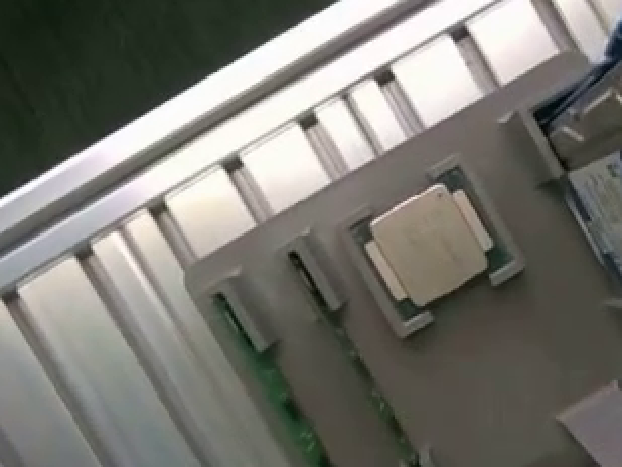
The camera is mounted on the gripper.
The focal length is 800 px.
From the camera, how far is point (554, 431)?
Point (554, 431) has a depth from the camera of 34.5cm.
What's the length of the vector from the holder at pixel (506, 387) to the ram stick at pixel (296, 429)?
The segment joining the holder at pixel (506, 387) and the ram stick at pixel (296, 429) has a length of 9.5cm.
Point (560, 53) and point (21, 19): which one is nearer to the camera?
Between point (21, 19) and point (560, 53), the nearer to the camera turns out to be point (560, 53).
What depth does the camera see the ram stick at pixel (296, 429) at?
In this image, the depth of the ram stick at pixel (296, 429) is roughly 34.2cm.
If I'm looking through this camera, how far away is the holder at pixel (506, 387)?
The depth of the holder at pixel (506, 387) is 34.8cm.
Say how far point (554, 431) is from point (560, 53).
Measured in 3D, the distance from point (554, 431) to point (560, 53) is 17.4cm.
